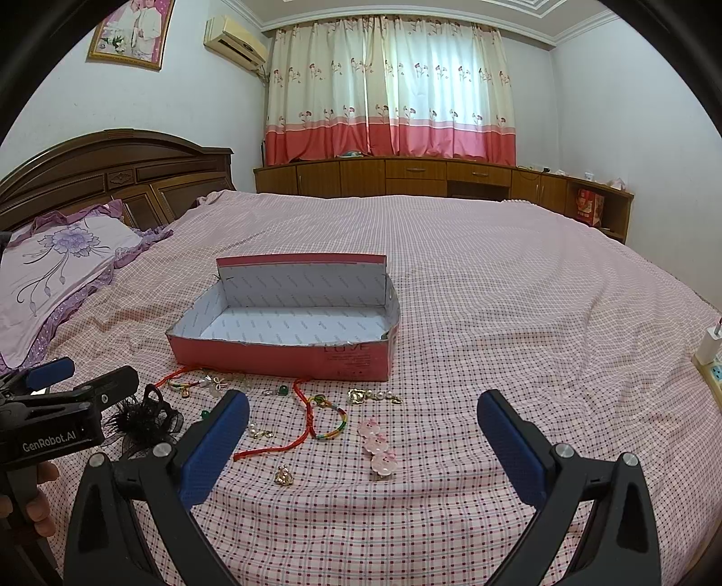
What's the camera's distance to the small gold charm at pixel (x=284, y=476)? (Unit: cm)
The camera is 18.1 cm from the small gold charm at pixel (x=284, y=476).
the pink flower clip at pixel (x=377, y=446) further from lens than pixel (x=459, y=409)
no
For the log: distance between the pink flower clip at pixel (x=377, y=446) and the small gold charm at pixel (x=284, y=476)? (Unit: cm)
They're about 7.8 cm apart.
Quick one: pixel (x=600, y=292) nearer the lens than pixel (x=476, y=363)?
no
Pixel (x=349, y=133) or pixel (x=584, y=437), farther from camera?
My answer is pixel (x=349, y=133).
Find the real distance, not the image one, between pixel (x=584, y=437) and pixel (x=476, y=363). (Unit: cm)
Best guess: 14.9 cm.
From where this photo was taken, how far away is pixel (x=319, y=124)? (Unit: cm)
About 204.9 cm from the camera.
